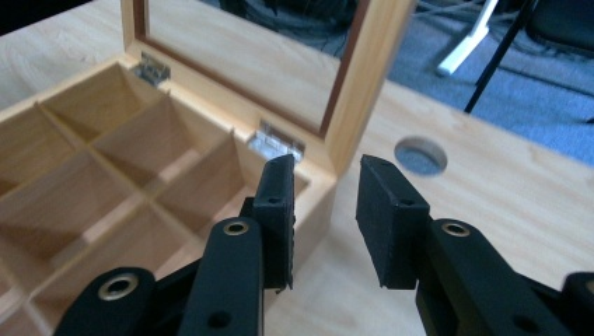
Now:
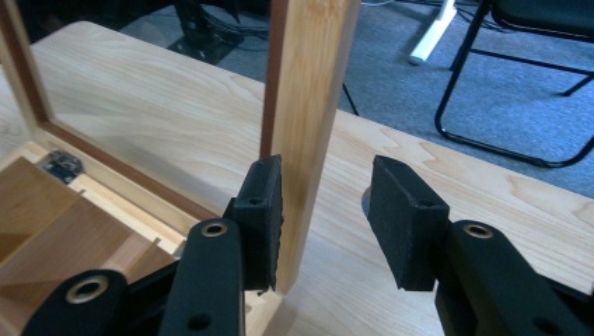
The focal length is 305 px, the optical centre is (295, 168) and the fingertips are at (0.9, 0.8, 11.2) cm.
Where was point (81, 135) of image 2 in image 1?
[171, 49]
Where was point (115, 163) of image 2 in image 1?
[201, 69]
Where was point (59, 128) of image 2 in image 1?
[153, 42]
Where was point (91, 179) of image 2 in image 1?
[176, 85]
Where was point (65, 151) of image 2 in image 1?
[155, 60]
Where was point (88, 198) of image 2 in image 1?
[174, 96]
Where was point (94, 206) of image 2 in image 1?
[179, 102]
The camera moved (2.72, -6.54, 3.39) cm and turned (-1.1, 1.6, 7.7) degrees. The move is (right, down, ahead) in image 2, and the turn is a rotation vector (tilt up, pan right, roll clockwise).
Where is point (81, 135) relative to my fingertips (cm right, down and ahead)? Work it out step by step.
Same point in image 1: (171, 49)
Lens distortion: small
Without the rotation = (171, 49) rotated by (1.1, -1.6, -7.7) degrees = (144, 59)
Shift in y = 59 − 135 = -76 px
Pixels from centre = 59 − 168 = -109 px
Depth = (focal length × move down − pixels from centre × move ahead) / shift = (305 × (-6.54) − (-109) × 3.39) / (-76) = (-1994.7 − (-369.51)) / (-76) = -1625.19 / (-76) = 21.4 cm
Right of the camera ≈ -15.2 cm
Down from the camera ≈ -2.4 cm
Offset = (right, down, depth) − fingertips = (-15.2, -2.4, 21.4) − (0.9, 0.8, 11.2) = (-16.1, -3.2, 10.2) cm
Would the fingertips close on that exact spot? no
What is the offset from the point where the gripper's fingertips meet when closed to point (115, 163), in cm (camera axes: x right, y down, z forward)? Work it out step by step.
Same point in image 1: (201, 69)
Lens distortion: small
Without the rotation = (201, 69) rotated by (1.1, -1.6, -7.7) degrees = (178, 76)
Shift in y = 76 − 163 = -87 px
Pixels from centre = 76 − 168 = -92 px
Depth = (focal length × move down − pixels from centre × move ahead) / shift = (305 × (-6.54) − (-92) × 3.39) / (-87) = (-1994.7 − (-311.88)) / (-87) = -1682.82 / (-87) = 19.3 cm
Right of the camera = (x − centre x) × depth / focal length = (115 − 295) × 19.3 / 305 = -11.4 cm
Down from the camera = (y − centre y) × depth / focal length = (163 − 168) × 19.3 / 305 = -0.3 cm
Offset = (right, down, depth) − fingertips = (-11.4, -0.3, 19.3) − (0.9, 0.8, 11.2) = (-12.3, -1.1, 8.1) cm
Would the fingertips close on that exact spot? no
